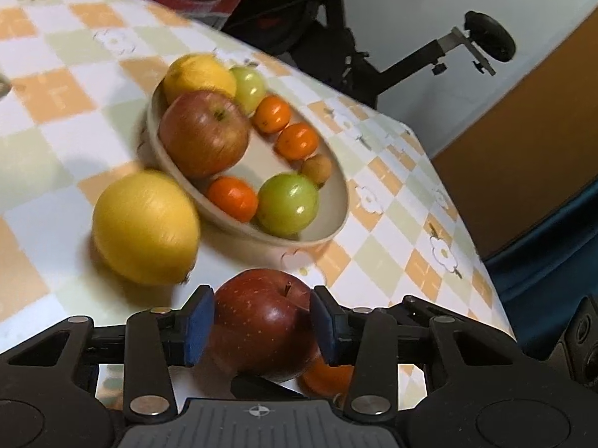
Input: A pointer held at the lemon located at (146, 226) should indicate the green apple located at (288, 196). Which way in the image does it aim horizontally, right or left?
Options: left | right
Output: right
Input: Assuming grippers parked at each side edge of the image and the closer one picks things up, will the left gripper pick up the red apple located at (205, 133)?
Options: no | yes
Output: yes
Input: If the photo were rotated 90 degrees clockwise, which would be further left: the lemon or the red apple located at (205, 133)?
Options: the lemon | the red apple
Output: the lemon
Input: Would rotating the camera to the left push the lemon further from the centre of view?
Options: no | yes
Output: no
